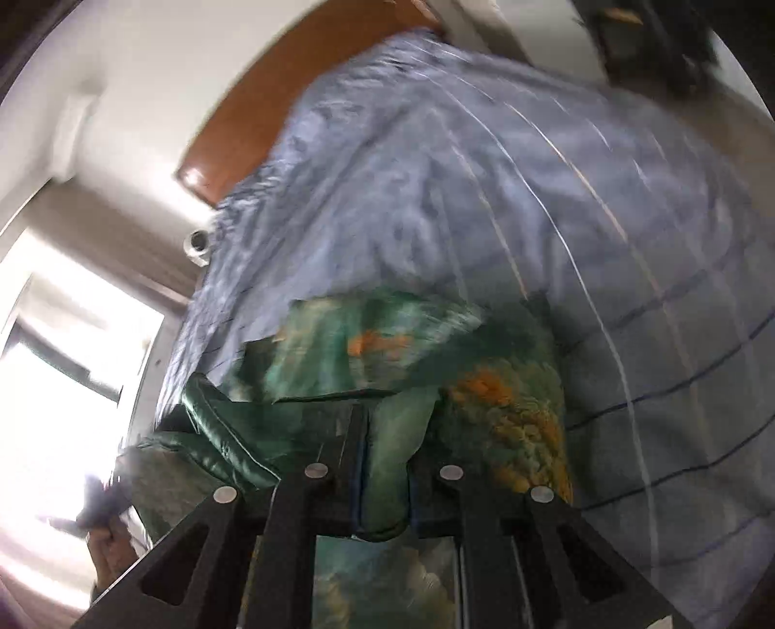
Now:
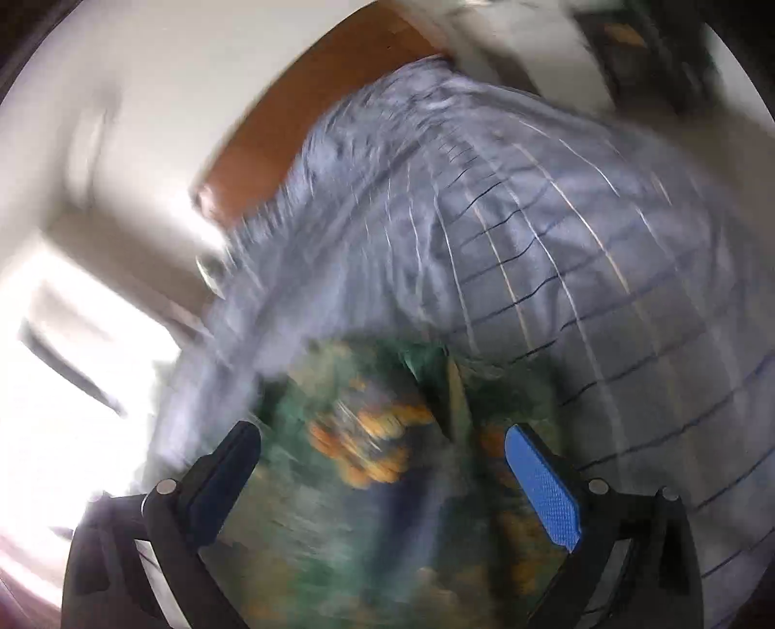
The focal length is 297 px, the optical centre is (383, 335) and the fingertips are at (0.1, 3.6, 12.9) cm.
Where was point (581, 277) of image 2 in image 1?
[577, 226]
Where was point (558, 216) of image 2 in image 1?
[552, 169]
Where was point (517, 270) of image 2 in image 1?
[508, 220]
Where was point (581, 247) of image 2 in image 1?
[576, 198]
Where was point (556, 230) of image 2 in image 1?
[550, 182]
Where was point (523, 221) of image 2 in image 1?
[515, 175]
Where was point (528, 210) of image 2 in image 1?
[520, 165]
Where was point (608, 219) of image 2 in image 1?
[604, 173]
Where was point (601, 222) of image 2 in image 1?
[597, 175]
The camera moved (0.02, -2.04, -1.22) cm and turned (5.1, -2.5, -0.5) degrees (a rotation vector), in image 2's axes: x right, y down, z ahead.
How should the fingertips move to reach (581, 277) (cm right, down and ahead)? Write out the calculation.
Same point in image 1: (577, 226)
Lens distortion: too large to triangulate
Depth by eye ≈ 18.7 cm
Right of the camera ≈ 15.2 cm
Down from the camera ≈ -4.4 cm
From the fingertips = (right, down, depth) − fingertips = (15.2, -4.4, 18.7) − (0.1, 3.6, 12.9) = (15.1, -8.0, 5.8) cm
Between the fingers? no
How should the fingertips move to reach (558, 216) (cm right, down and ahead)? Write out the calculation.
Same point in image 1: (552, 169)
Lens distortion: too large to triangulate
Depth by eye ≈ 22.1 cm
Right of the camera ≈ 16.0 cm
Down from the camera ≈ -10.8 cm
From the fingertips = (right, down, depth) − fingertips = (16.0, -10.8, 22.1) − (0.1, 3.6, 12.9) = (15.9, -14.4, 9.2) cm
Between the fingers? no
